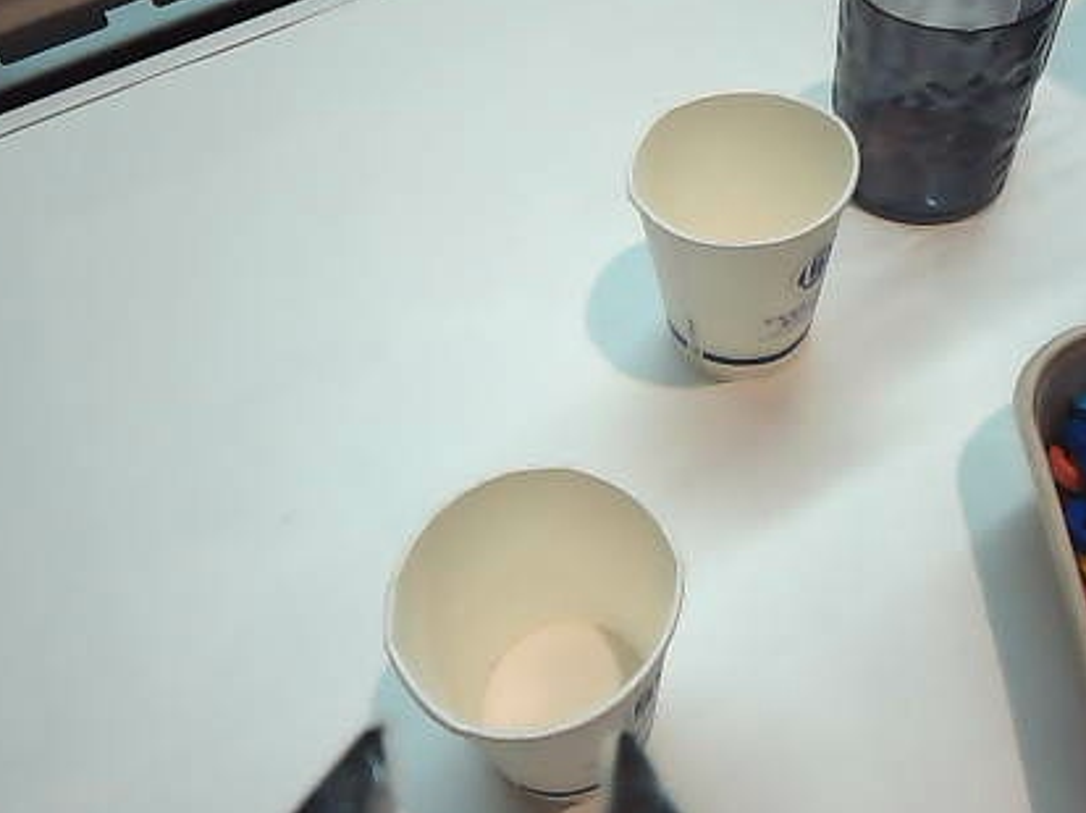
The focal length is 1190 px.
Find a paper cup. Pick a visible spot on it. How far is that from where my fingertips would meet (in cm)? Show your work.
Where the fingertips would meet: pixel (496, 779), depth ≈ 9.5 cm
Paper cup: pixel (743, 179), depth ≈ 42.3 cm
Forward = object depth − fingertip depth = 42.3 − 9.5 = 32.8 cm
Right of the fingertips ≈ 5.6 cm
Down from the fingertips ≈ -8.2 cm
Total distance = √(forward² + right² + down²) = √(32.8² + 5.6² + (-8.2)²) = 34.3 cm
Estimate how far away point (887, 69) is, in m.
0.423
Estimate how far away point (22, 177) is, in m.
0.532
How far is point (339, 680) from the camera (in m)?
0.376
